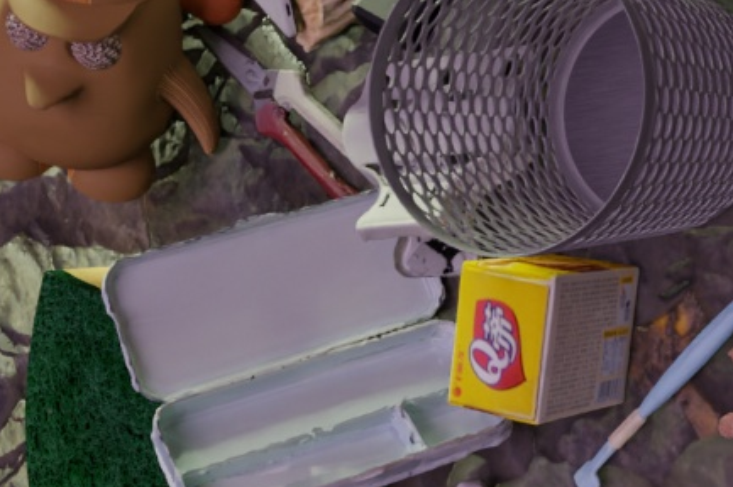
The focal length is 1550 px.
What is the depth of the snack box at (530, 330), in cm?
88.0
